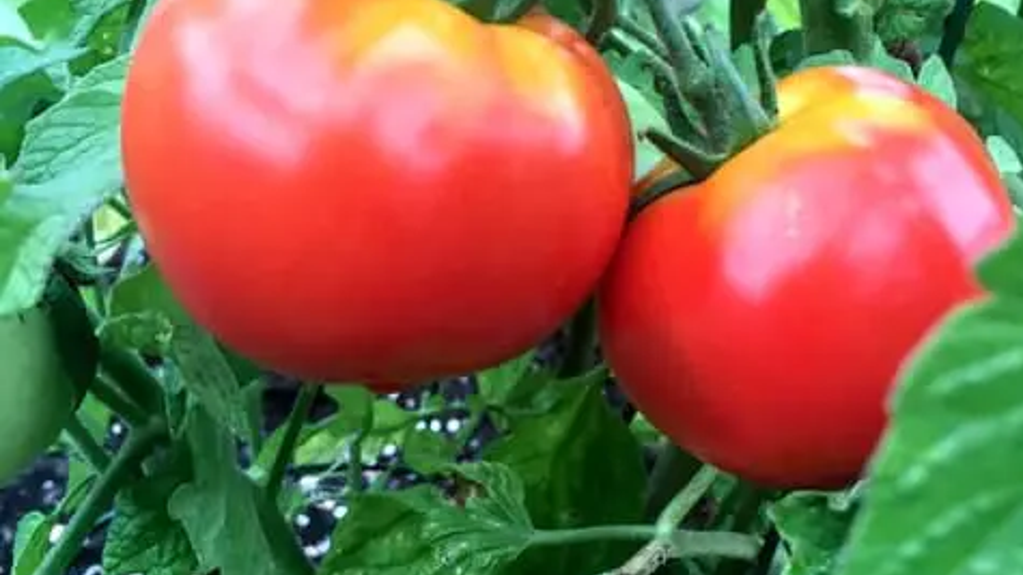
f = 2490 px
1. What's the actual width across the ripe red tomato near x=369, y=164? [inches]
3.2 in
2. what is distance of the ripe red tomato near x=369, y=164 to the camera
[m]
0.381 m
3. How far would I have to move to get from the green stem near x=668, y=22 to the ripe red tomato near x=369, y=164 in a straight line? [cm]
6.9 cm
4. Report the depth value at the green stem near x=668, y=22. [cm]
42.2 cm
